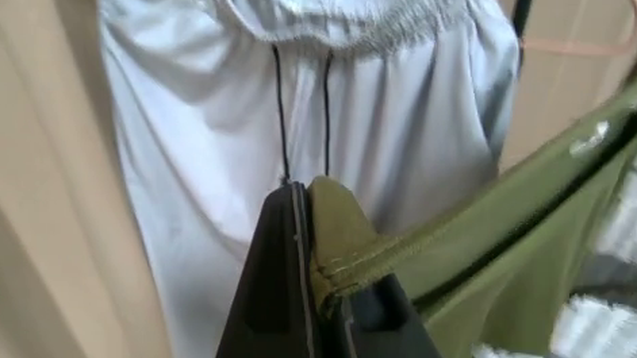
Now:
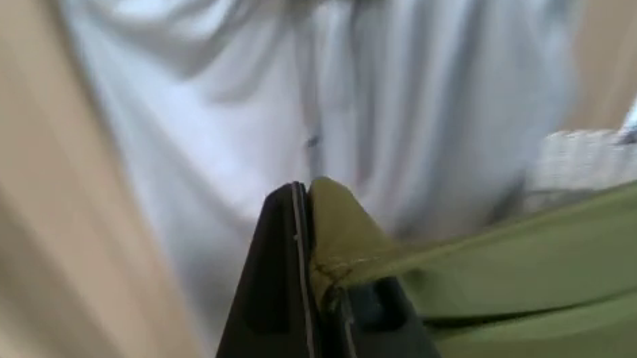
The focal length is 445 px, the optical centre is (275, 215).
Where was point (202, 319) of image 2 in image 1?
[176, 338]
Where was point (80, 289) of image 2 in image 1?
[61, 301]
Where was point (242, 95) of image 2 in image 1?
[230, 130]
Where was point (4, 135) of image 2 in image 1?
[6, 148]
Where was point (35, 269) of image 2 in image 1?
[20, 277]
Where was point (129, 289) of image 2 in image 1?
[108, 305]
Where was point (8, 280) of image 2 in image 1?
out of view
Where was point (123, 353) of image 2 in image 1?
out of view
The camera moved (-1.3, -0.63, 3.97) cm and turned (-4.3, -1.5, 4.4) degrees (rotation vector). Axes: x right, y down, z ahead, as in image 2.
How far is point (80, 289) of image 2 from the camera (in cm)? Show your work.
In image 1: (61, 301)
Lens distortion: small
With the camera's turn undone = (61, 301) rotated by (4.3, 1.5, -4.4) degrees = (84, 281)
Shift in y = 281 - 289 = -8 px, too small to triangulate
Estimated depth ≈ 72.7 cm
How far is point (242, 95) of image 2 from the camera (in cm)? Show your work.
In image 1: (230, 130)
Lens distortion: small
With the camera's turn undone = (230, 130) rotated by (4.3, 1.5, -4.4) degrees = (233, 98)
Shift in x = 233 - 242 = -9 px, too small to triangulate
Estimated depth ≈ 47.0 cm
